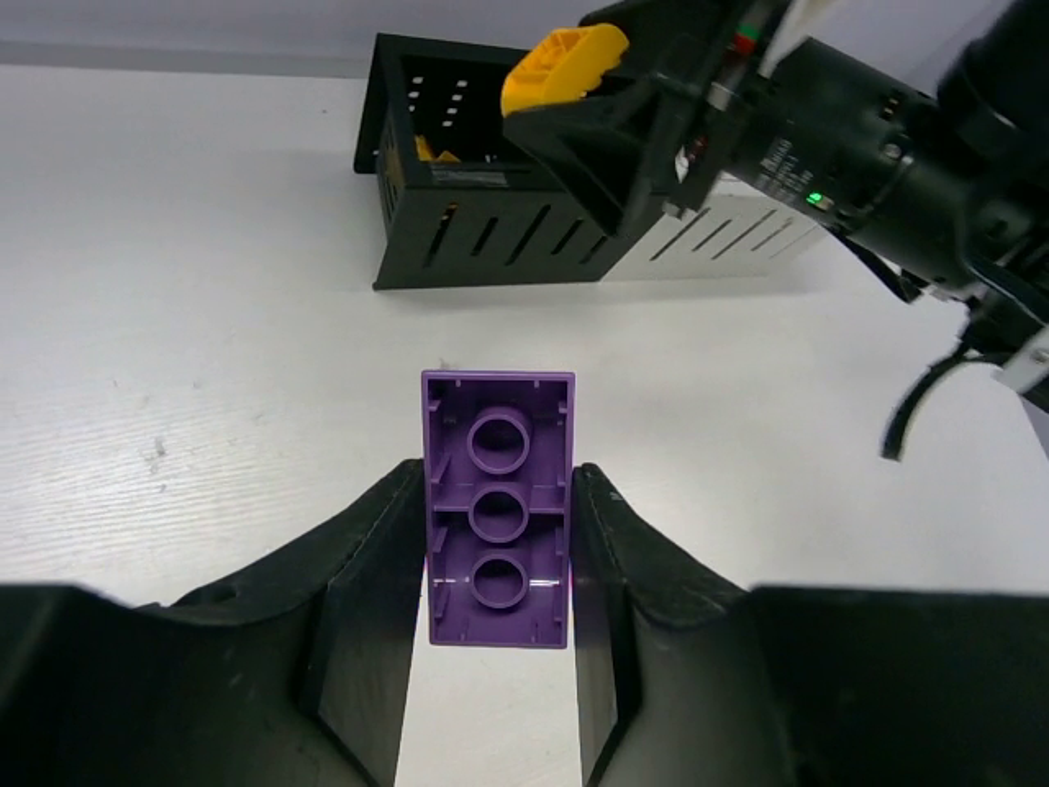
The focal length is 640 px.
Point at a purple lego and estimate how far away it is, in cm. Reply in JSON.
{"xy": [497, 427], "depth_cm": 14.3}
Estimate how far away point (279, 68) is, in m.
0.510
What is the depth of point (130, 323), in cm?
40.2
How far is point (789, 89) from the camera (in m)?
0.234
